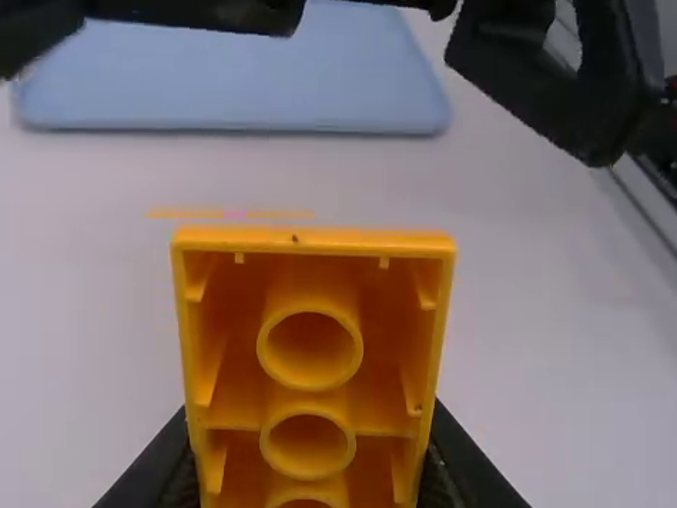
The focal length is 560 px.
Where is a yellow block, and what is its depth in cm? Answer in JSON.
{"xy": [312, 328], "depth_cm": 7.4}
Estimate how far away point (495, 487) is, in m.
0.06
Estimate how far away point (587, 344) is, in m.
0.35
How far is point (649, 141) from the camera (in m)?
0.43
